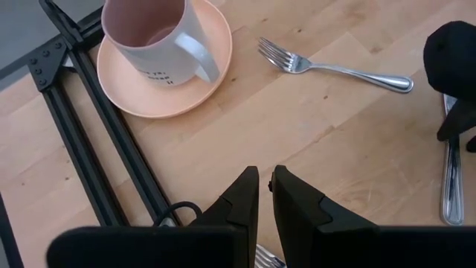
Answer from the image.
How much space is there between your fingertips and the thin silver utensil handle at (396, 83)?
Roughly 26.3cm.
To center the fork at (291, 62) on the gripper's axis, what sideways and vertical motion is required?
Right: 5.6cm, up: 3.9cm.
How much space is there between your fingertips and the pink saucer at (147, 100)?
Roughly 25.2cm.
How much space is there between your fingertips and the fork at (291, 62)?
Roughly 23.5cm.
